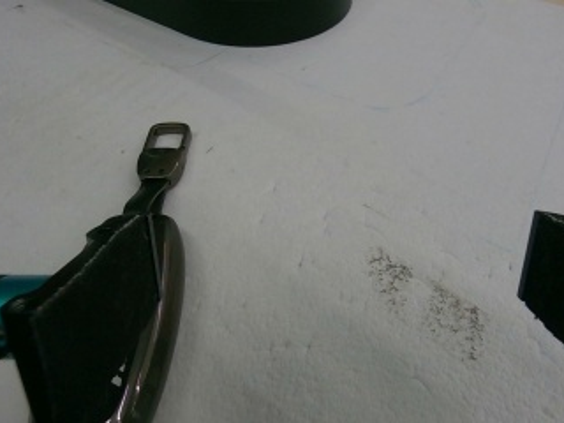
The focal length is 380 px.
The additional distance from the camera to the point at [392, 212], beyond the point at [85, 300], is 10.6 centimetres.
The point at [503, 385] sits 12.7 centimetres from the camera.
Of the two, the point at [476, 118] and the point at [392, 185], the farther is the point at [476, 118].
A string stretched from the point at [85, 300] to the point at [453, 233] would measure 14.7 centimetres.
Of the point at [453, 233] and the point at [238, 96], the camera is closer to the point at [453, 233].
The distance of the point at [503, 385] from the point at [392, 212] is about 7.8 centimetres.
